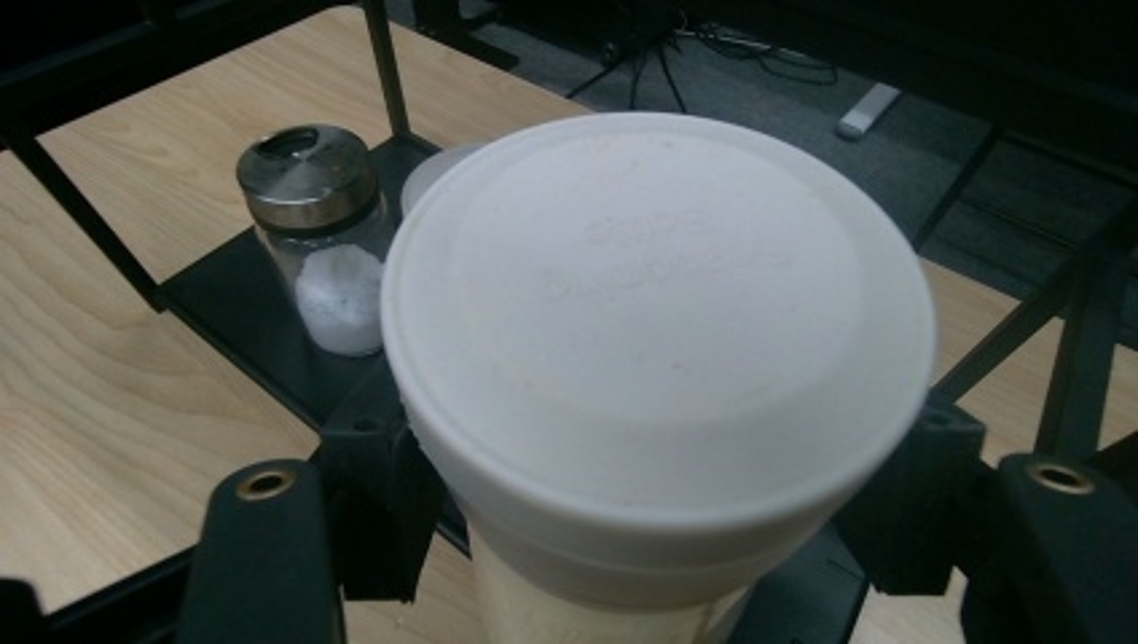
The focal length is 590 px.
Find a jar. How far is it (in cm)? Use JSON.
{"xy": [307, 173], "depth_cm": 23.0}
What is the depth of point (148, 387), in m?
0.295
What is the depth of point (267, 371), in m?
0.292
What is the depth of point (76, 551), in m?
0.245
